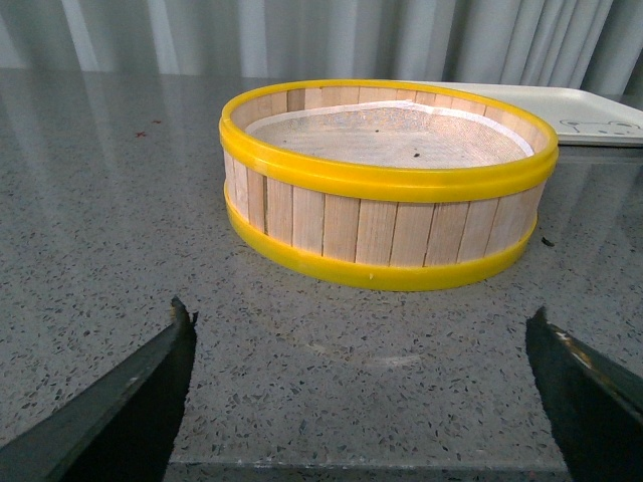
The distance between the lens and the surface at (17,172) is 33 centimetres.
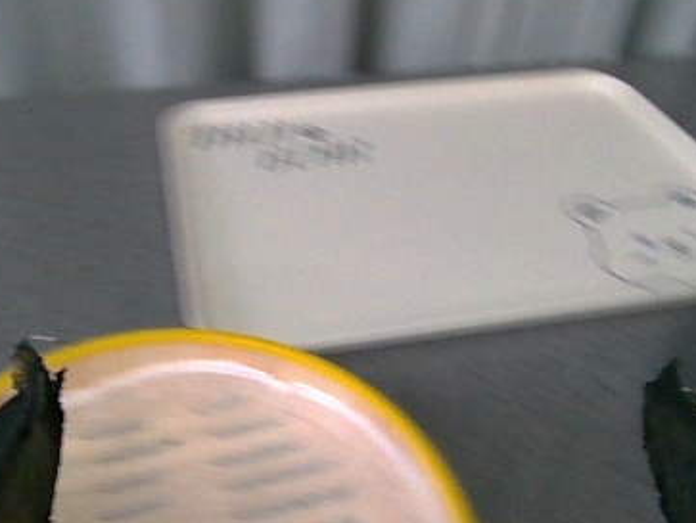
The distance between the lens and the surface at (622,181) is 58 centimetres.
